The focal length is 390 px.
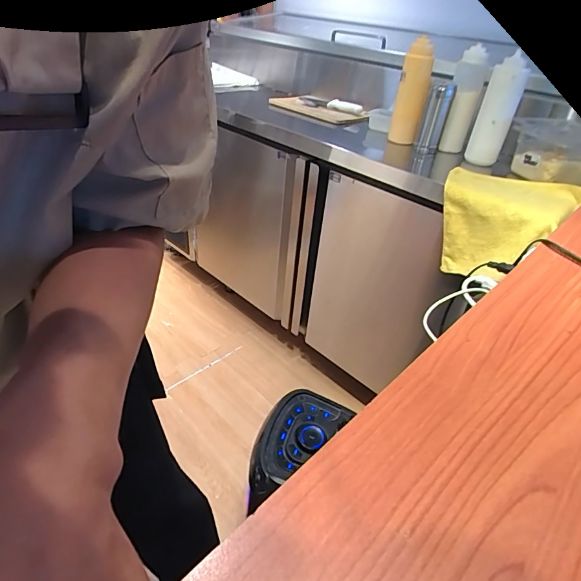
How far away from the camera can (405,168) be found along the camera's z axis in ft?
3.377

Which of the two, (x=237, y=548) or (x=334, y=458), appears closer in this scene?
(x=237, y=548)

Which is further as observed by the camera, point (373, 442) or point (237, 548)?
point (373, 442)

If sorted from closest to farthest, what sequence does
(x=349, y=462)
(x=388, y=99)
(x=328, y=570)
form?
1. (x=328, y=570)
2. (x=349, y=462)
3. (x=388, y=99)

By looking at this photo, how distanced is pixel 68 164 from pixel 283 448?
59.0 centimetres

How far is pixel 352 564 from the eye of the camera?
17.1 cm

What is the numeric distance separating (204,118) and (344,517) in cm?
26.9

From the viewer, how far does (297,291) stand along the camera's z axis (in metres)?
1.282

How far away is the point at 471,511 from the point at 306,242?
100.0cm

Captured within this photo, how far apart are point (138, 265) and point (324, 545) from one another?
20.2 cm

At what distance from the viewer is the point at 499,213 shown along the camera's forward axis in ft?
2.417

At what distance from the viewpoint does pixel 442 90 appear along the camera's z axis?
911 mm

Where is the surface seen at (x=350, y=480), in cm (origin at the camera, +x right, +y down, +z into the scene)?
(3.1, 9.9, 20.2)

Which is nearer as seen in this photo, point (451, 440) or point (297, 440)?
point (451, 440)

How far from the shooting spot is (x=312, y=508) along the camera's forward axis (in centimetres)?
18.9

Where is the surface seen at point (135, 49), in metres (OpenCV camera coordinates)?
(-0.078, -0.122, 0.197)

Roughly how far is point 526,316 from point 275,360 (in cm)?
123.7

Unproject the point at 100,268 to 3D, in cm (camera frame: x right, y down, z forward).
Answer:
(-11.9, -1.4, 24.3)

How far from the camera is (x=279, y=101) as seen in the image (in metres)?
1.292

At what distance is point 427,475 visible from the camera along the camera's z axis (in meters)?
0.208

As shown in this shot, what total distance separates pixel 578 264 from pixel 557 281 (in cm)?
4.7

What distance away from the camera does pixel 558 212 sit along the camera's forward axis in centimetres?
75.6

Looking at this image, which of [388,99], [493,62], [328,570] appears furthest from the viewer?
[388,99]
